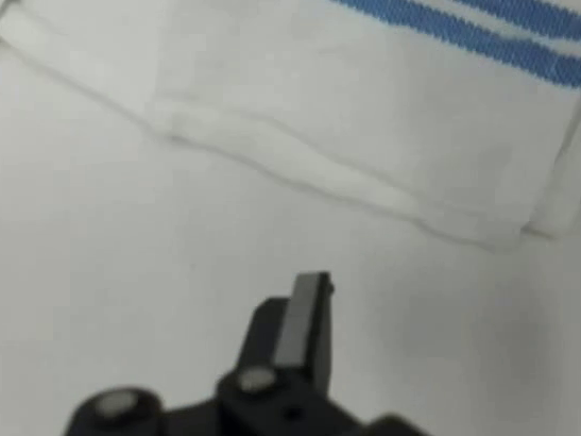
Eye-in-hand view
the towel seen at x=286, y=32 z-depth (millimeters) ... 264
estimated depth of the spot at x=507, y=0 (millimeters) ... 233
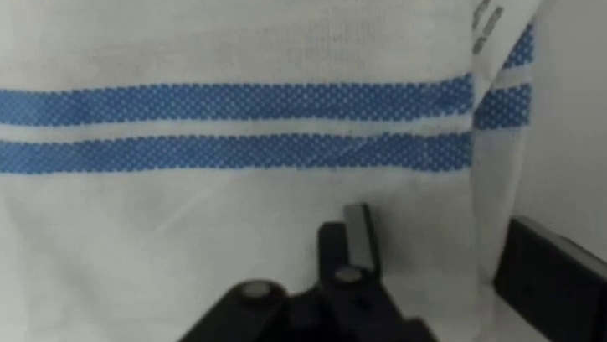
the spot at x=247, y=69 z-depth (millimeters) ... 160
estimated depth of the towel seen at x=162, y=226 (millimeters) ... 180
